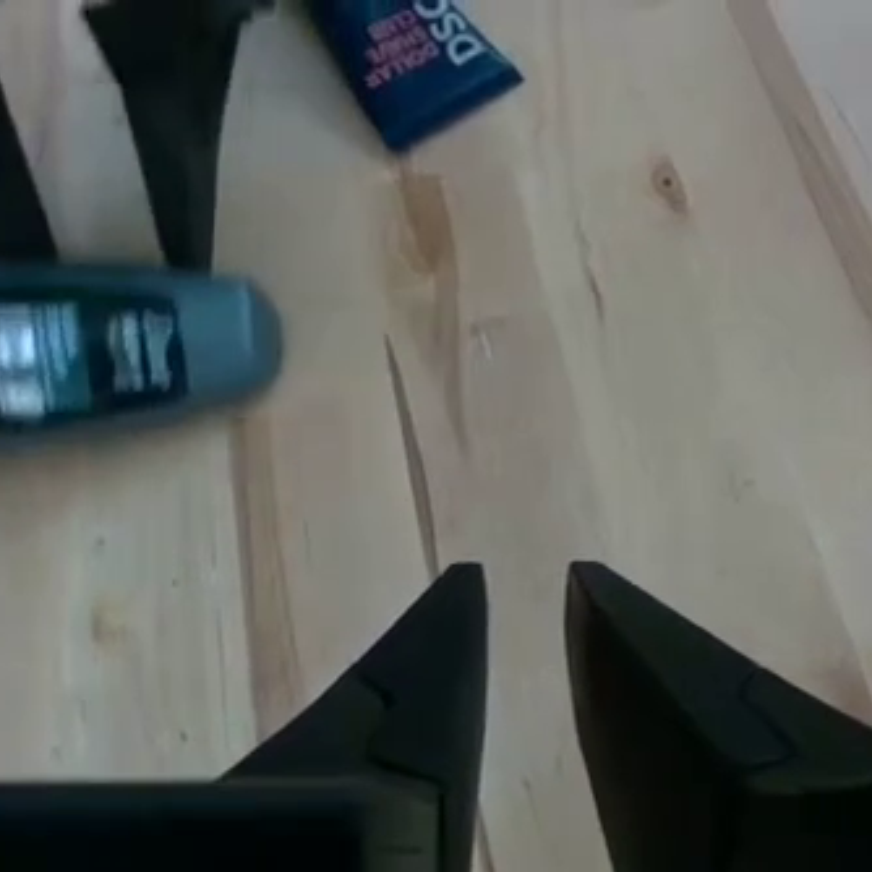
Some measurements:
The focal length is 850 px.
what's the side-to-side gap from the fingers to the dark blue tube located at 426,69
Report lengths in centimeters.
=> 2.1 to the left
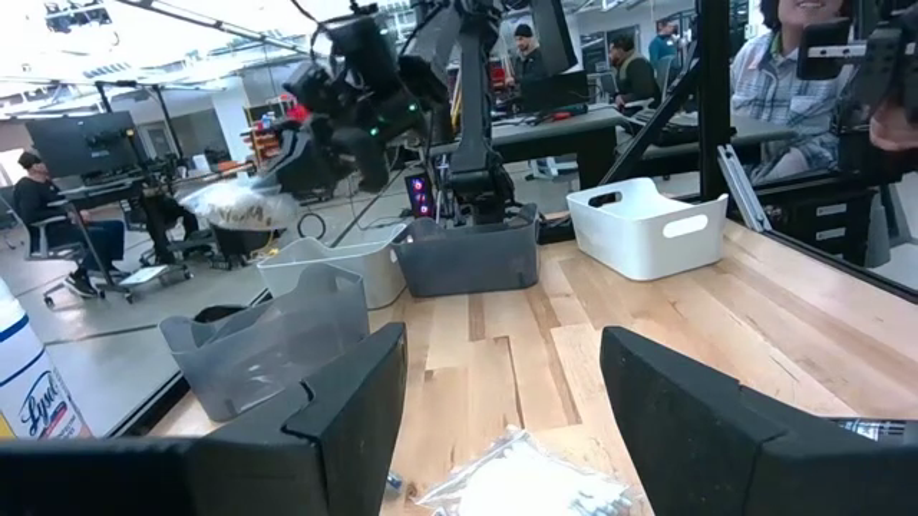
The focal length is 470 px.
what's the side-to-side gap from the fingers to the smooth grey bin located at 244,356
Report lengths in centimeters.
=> 20.1 to the left
